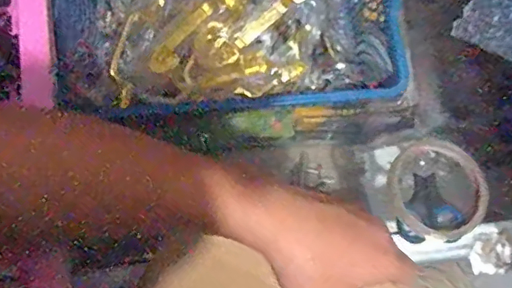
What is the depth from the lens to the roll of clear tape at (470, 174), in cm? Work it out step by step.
Opposite edges: (386, 189), (488, 189)
Physical size across the line of sight ≈ 9.5 cm
Apparent size = 488 − 386 = 102 px
Focal length ≈ 520 px
Depth = focal length × physical size / apparent size = 520 × 9.5 / 102 = 48.4 cm
